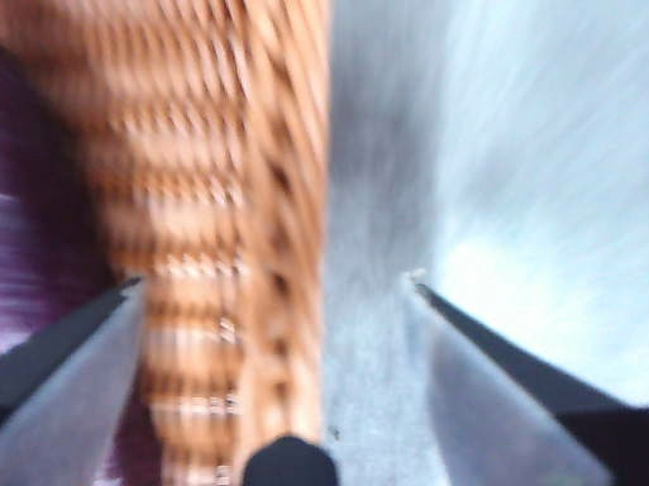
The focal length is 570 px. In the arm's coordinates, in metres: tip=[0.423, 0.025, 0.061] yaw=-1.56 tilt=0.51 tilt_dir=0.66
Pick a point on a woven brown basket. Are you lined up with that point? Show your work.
Woven brown basket: at (162, 5)
Spot straight below the gripper: (282, 290)
Offset right in the picture ≈ -0.049 m
Offset up in the picture ≈ 0.081 m
Picture right, in the arm's axes = (cos(yaw), sin(yaw)) = (cos(-1.56), sin(-1.56)) = (0.011, -1.000)
Picture up, in the arm's axes = (-sin(yaw), cos(yaw)) = (1.000, 0.011)
Move = offset right * picture right + offset up * picture up = -0.049 * (0.011, -1.000) + 0.081 * (1.000, 0.011) = (0.080, 0.050) m
Goal = tip + move = (0.423, 0.025) + (0.080, 0.050) = (0.503, 0.075) m
Distance to move = sqrt(0.080^2 + 0.050^2) = 0.094 m
Lined up (within 0.02 m)? 0.094 >= 0.02, so no
